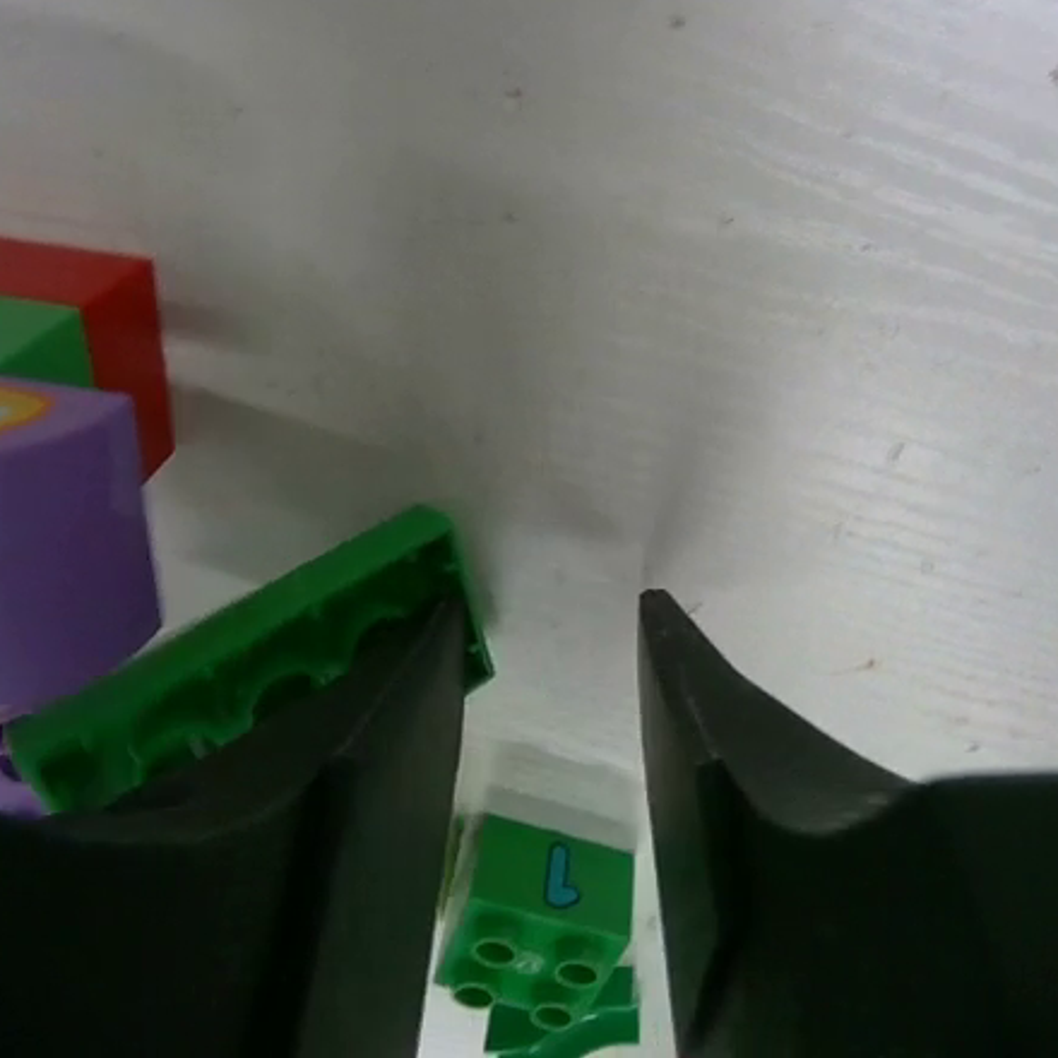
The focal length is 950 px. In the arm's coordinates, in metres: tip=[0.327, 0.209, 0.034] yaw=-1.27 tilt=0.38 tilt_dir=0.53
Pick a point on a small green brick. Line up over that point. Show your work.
Small green brick: at (539, 898)
Spot straight below the gripper: (556, 587)
Error right in the image: about -0.003 m
Error up in the image: about -0.062 m
Image right, in the arm's axes = (cos(yaw), sin(yaw)) = (cos(-1.27), sin(-1.27)) = (0.296, -0.955)
Image up, in the arm's axes = (-sin(yaw), cos(yaw)) = (0.955, 0.296)
Move = error right * image right + error up * image up = -0.003 * (0.296, -0.955) + (-0.062) * (0.955, 0.296) = (-0.060, -0.015) m
Goal = tip + move = (0.327, 0.209) + (-0.060, -0.015) = (0.267, 0.194) m
Length of the move = sqrt((-0.060)^2 + (-0.015)^2) = 0.062 m
Lined up already (within 0.02 m)? 0.062 >= 0.02, so no
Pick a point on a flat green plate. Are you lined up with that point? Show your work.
Flat green plate: at (244, 652)
Spot straight below the gripper: (556, 587)
Error right in the image: about -0.040 m
Error up in the image: about 0.006 m (measured in the arm's xy plane; from this camera angle, the point appears below the landing spot)
Image right, in the arm's axes = (cos(yaw), sin(yaw)) = (cos(-1.27), sin(-1.27)) = (0.296, -0.955)
Image up, in the arm's axes = (-sin(yaw), cos(yaw)) = (0.955, 0.296)
Move = error right * image right + error up * image up = -0.040 * (0.296, -0.955) + 0.006 * (0.955, 0.296) = (-0.006, 0.040) m
Goal = tip + move = (0.327, 0.209) + (-0.006, 0.040) = (0.321, 0.249) m
Length of the move = sqrt((-0.006)^2 + 0.040^2) = 0.040 m
Lined up (within 0.02 m)? 0.040 >= 0.02, so no
